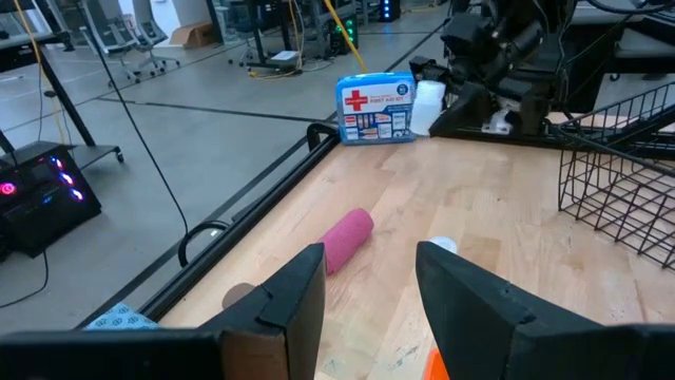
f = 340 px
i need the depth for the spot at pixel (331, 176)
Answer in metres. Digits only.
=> 0.642
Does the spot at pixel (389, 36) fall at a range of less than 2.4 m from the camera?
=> no
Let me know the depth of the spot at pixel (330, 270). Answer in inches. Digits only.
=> 16.9
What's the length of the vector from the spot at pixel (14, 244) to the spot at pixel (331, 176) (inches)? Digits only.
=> 91.5
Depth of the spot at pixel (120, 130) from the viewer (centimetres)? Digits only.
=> 349.1
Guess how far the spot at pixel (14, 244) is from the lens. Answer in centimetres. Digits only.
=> 196.6
